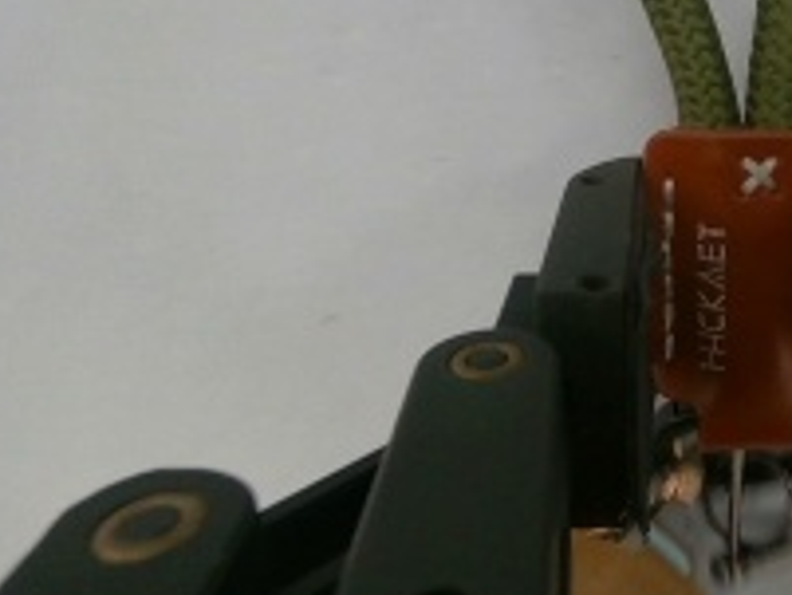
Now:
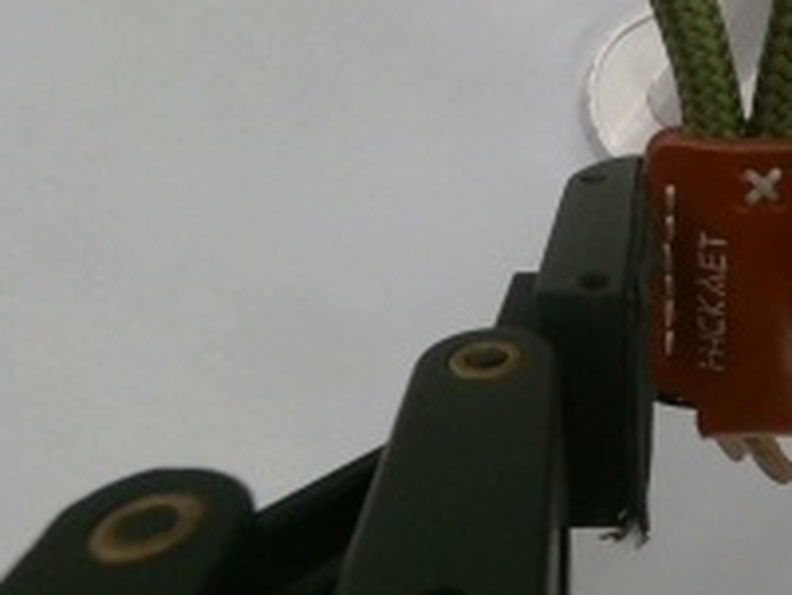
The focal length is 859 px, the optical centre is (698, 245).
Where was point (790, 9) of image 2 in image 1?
moved
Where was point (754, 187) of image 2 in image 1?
moved
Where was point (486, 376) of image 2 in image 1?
on the gripper
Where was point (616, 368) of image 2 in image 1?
on the gripper
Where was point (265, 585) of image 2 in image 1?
on the gripper
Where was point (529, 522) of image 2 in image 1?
on the gripper
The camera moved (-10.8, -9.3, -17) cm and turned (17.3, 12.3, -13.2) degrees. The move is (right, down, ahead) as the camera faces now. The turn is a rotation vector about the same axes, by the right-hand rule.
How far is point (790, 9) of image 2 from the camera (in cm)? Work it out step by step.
Same point in image 1: it moved, so can't triangulate
Estimated depth ≈ 9.8 cm
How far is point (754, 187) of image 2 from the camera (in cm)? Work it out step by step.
Same point in image 1: it moved, so can't triangulate
Estimated depth ≈ 9.9 cm
